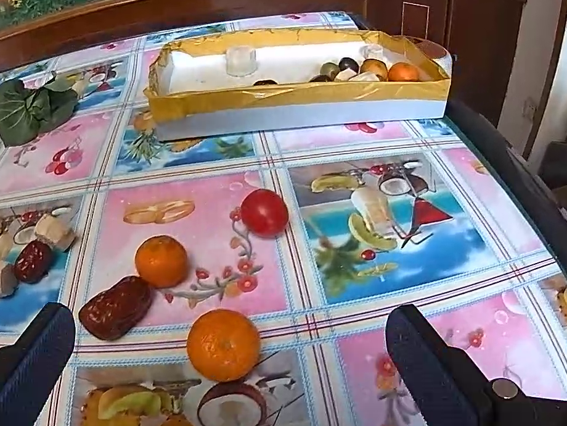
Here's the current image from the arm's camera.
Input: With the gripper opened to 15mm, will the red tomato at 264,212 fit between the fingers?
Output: no
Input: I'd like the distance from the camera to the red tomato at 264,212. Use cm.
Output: 23.8cm
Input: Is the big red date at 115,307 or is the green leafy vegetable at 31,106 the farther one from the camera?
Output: the green leafy vegetable
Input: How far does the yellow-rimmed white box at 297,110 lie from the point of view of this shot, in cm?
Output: 32.7cm
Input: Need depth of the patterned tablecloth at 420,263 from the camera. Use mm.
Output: 217mm
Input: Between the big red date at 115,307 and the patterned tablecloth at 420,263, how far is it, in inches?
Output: 7.3in
